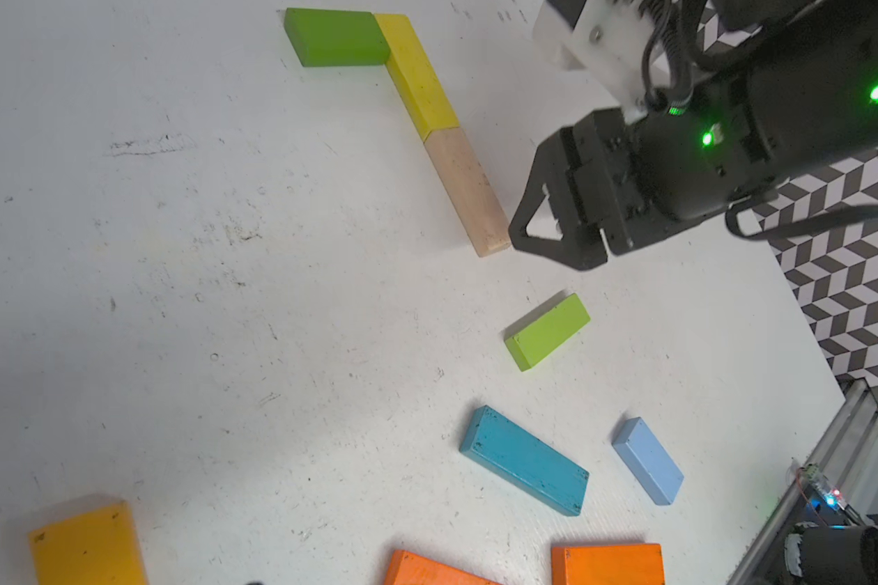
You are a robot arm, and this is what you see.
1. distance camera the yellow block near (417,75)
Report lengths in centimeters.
34.4 cm
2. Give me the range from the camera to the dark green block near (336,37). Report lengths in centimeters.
31.3 cm
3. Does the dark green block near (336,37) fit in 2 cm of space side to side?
no
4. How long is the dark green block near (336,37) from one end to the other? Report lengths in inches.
2.6 in
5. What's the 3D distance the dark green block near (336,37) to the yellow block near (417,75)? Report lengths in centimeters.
5.9 cm
